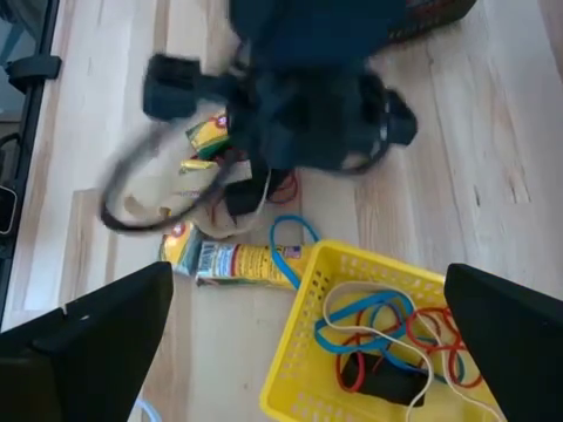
What lateral offset separates the yellow packet at <233, 264> from the gripper's fingertips? Left: 4cm
Range to the yellow basket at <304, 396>? 26cm
Estimate how far from the lens the yellow packet at <233, 264> is. 29cm
